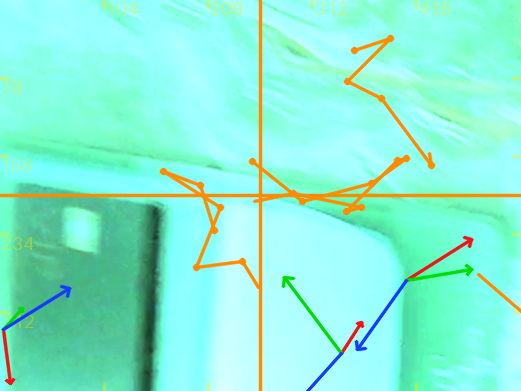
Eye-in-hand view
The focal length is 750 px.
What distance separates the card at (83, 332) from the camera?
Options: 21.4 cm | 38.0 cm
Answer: 21.4 cm
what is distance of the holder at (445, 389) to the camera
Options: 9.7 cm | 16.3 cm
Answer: 16.3 cm
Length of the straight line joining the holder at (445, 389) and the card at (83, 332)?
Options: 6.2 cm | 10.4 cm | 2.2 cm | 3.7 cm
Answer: 10.4 cm
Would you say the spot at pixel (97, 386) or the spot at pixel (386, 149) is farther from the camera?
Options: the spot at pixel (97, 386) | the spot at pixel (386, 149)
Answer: the spot at pixel (97, 386)
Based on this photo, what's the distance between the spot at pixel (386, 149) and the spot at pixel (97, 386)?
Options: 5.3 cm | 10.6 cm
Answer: 10.6 cm
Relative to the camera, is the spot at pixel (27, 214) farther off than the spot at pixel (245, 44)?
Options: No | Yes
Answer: Yes
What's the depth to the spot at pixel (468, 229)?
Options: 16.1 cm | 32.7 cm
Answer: 16.1 cm
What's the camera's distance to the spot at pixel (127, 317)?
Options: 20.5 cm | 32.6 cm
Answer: 20.5 cm
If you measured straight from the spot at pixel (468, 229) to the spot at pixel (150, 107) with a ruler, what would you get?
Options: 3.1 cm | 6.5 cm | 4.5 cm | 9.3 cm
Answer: 9.3 cm
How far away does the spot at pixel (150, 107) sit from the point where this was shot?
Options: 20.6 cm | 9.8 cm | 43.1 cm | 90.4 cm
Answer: 20.6 cm
